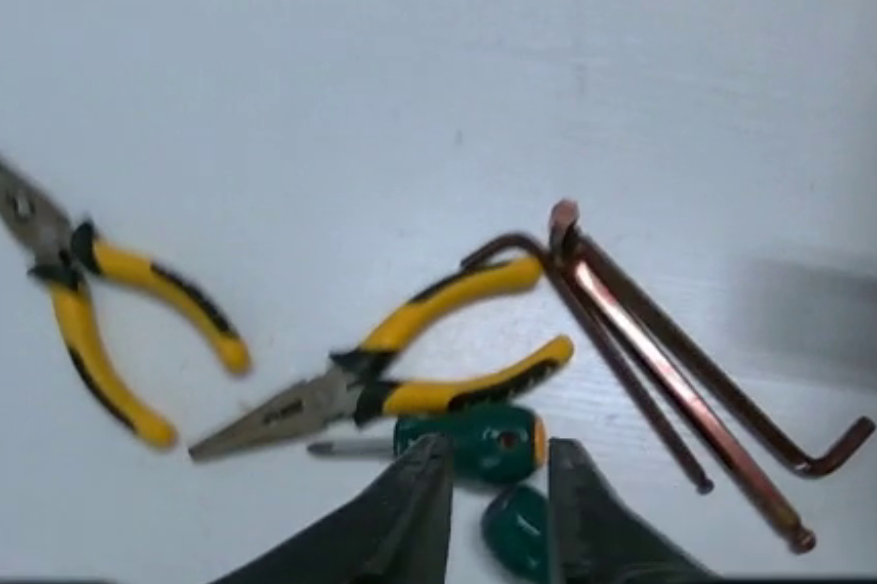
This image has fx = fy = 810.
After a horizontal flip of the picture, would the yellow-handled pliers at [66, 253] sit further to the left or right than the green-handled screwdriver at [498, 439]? right
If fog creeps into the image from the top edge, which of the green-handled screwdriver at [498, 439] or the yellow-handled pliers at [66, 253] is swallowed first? the yellow-handled pliers
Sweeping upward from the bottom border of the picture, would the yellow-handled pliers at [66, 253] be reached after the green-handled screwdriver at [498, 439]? yes
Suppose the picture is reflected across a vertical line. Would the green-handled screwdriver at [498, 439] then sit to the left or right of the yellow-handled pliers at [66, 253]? left
